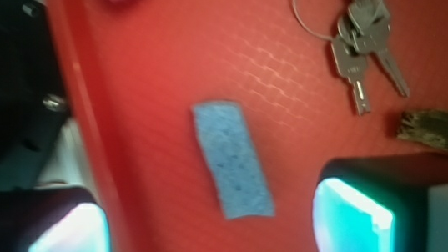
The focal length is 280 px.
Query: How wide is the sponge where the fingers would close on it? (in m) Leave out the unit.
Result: 0.03
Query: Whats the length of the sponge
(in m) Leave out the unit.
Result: 0.07
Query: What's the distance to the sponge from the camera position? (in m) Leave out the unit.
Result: 0.15
